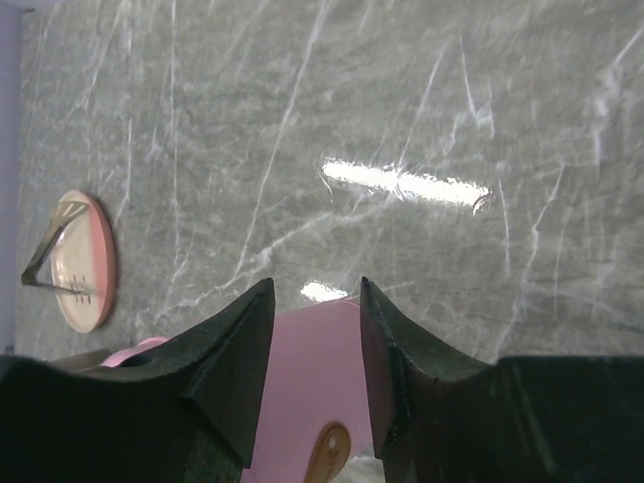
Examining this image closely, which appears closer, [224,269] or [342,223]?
[342,223]

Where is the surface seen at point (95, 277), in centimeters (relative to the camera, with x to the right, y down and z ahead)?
(-33.2, 5.3, 55.6)

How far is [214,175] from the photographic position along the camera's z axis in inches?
15.39

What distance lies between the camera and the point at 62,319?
66.7 centimetres

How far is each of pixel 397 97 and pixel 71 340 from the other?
657 millimetres

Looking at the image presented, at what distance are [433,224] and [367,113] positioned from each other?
0.09 meters

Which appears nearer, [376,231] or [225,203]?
[376,231]

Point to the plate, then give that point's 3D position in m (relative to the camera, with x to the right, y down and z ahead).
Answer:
[101, 252], at (-0.313, 0.017, 0.538)

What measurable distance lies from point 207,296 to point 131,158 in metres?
0.22

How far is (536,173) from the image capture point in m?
0.21

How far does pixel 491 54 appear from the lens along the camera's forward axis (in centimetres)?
22.7

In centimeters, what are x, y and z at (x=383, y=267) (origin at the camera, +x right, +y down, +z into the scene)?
(3.8, 1.9, 27.7)

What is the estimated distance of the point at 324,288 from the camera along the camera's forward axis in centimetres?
31.0

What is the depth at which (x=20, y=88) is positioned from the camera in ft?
2.49

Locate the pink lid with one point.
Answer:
(302, 372)

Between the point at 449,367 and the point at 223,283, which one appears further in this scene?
the point at 223,283

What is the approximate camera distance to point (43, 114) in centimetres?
68.6

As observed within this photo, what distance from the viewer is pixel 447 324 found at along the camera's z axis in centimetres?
25.0
